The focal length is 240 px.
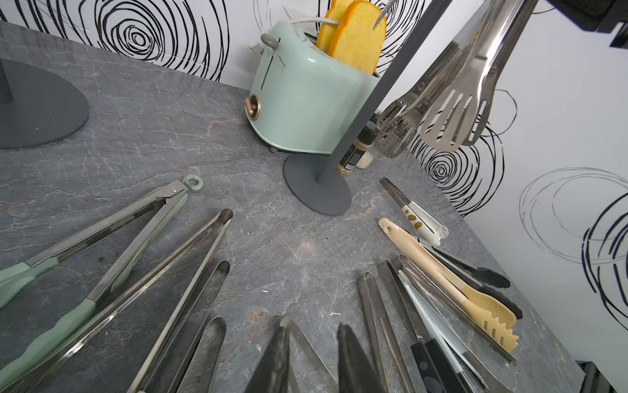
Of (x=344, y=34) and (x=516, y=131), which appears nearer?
(x=344, y=34)

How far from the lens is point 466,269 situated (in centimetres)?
49.6

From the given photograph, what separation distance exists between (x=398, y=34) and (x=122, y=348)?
29.88 inches

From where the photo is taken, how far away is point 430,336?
12.92 inches

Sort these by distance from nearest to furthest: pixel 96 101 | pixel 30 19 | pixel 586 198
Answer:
pixel 96 101
pixel 30 19
pixel 586 198

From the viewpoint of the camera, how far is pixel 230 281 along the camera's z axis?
0.861 feet

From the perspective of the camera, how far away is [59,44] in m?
0.347

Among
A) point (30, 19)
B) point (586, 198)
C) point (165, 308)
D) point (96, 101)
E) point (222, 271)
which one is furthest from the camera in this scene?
point (586, 198)

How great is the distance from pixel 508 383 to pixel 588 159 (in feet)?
1.574

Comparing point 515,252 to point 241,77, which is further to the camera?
point 515,252

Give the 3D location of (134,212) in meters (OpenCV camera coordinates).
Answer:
(-0.179, 0.015, 0.240)

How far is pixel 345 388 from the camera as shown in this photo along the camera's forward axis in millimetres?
74

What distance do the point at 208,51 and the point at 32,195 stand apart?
37.8cm

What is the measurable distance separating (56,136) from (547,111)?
0.904 metres

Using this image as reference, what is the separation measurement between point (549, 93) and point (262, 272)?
2.468ft

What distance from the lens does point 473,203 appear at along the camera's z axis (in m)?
0.709

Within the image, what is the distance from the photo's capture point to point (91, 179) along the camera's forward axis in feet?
0.837

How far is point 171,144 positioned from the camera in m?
0.336

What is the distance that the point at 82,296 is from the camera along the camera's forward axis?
0.197 meters

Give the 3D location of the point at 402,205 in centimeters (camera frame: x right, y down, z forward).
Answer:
(19.6, 2.0, 54.2)

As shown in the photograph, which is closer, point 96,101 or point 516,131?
point 96,101

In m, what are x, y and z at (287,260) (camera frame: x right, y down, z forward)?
(-0.034, 0.077, 0.314)

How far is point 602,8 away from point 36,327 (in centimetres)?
45.9
